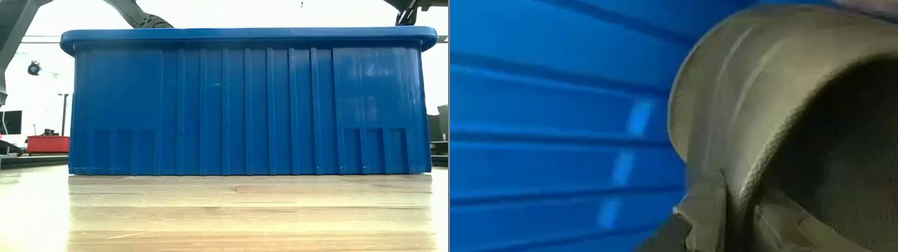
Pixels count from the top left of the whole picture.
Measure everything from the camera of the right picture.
Camera distance of the black slide at (866, 142)? Report lengths in mm.
about 143 millimeters
What is the direct line distance between pixel (852, 128) and the black slide at (866, 142)? Report lengths in mm.
about 8 millimeters
camera to pixel (873, 149) distance pls
Report lengths in mm.
about 142 millimeters
Pixel (852, 128) and pixel (847, 55): which of them is farther from the lens?
pixel (852, 128)
In this image, which is closer: pixel (636, 229) or pixel (537, 114)?
pixel (537, 114)
How far back from the lens is pixel (499, 189)? Report lengths in mm.
about 161 millimeters
